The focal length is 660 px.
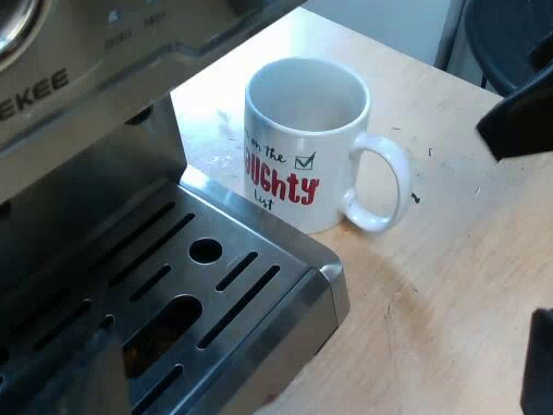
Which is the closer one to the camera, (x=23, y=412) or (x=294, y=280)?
(x=23, y=412)

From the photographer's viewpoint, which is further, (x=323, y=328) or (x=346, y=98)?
(x=346, y=98)

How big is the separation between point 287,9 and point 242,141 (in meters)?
0.299

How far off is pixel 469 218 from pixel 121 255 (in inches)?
9.99

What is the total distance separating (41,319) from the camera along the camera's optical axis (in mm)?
337

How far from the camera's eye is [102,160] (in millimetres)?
356

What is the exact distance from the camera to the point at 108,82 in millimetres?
174

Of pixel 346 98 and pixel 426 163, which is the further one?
pixel 426 163

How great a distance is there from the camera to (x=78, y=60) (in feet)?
0.533

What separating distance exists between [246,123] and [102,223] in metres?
0.109

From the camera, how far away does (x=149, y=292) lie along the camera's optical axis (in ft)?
1.152

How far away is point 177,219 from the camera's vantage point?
0.387m

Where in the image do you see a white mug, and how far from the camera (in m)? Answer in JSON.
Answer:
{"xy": [297, 160], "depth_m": 0.406}

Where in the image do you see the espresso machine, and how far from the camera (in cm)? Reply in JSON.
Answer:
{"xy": [36, 84], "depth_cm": 15.5}

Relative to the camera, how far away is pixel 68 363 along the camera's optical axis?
0.329 feet

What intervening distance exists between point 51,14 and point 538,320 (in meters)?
0.119

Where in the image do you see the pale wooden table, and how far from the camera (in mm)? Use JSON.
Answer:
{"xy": [461, 302], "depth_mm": 427}

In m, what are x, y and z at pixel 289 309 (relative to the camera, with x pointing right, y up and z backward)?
(0.007, -0.054, -0.349)

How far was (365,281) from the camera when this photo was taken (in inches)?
17.12

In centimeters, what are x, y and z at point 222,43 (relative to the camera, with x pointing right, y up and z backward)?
(-1.6, 5.1, -20.5)
